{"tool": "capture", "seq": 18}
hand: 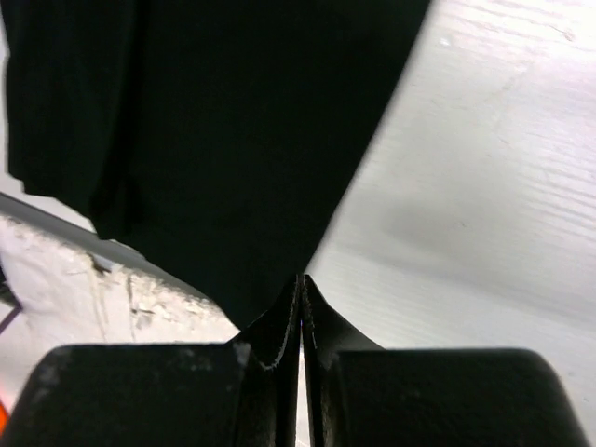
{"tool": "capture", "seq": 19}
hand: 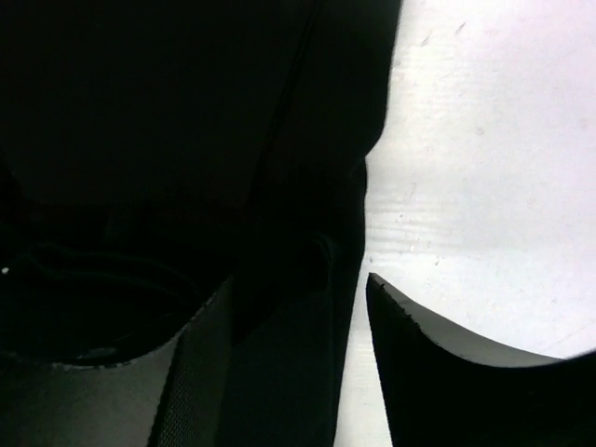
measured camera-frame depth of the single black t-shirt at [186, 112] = 15 centimeters
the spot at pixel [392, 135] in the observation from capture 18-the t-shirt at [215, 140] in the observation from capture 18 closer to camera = the spot at pixel [392, 135] in the observation from capture 18
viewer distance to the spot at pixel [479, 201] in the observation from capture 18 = 16 centimeters
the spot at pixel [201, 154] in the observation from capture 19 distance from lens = 15 centimeters
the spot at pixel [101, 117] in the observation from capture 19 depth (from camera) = 15 centimeters
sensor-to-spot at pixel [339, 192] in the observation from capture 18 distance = 19 centimeters
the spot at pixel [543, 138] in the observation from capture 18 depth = 14 centimeters
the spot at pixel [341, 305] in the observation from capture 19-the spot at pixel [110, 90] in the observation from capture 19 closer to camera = the spot at pixel [110, 90] in the observation from capture 19
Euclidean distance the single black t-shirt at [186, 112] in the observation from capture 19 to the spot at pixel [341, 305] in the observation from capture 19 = 12 centimeters
